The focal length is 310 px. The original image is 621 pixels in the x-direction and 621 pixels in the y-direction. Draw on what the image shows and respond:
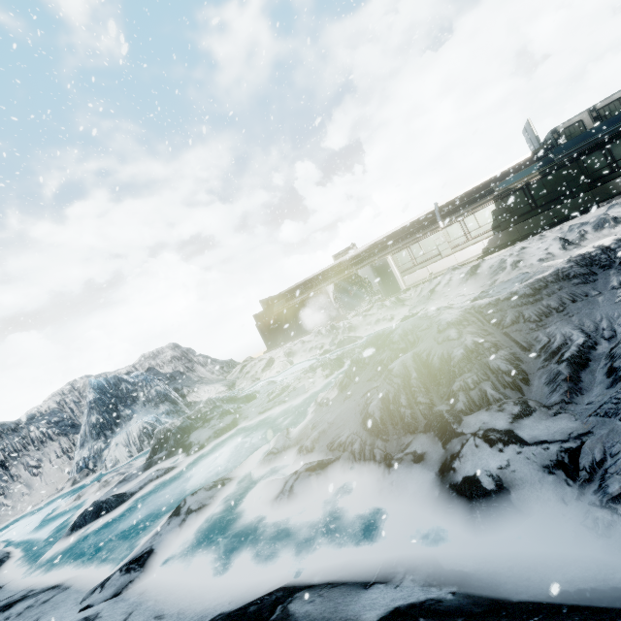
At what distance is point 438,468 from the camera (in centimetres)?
434

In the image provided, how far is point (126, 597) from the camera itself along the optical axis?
490 cm

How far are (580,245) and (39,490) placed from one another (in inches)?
1161

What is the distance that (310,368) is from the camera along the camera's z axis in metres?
14.4

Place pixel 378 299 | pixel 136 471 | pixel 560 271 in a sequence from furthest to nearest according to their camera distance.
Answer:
1. pixel 378 299
2. pixel 136 471
3. pixel 560 271

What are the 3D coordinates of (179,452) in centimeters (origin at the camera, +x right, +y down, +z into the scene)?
(-503, 548, 1197)

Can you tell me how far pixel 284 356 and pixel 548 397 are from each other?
1837 cm

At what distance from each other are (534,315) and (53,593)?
10357 millimetres

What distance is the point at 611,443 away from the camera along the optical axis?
127 inches

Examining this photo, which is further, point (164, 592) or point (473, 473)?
point (164, 592)

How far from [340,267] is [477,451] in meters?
23.2

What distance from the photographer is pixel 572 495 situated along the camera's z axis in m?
3.17

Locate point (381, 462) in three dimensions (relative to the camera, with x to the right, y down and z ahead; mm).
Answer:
(1183, 2520, 5152)

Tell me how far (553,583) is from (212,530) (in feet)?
18.9

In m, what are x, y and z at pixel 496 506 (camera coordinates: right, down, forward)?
(2.07, 2.18, 3.46)

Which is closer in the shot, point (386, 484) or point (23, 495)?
point (386, 484)

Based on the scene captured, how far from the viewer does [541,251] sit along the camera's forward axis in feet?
45.3

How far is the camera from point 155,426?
17172 mm

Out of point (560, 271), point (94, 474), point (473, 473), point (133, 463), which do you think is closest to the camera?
point (473, 473)

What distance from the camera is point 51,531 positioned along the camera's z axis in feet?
35.7

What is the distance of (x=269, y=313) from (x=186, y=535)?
23.5 m

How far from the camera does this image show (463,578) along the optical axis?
2.92 metres

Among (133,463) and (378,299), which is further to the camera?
(378,299)
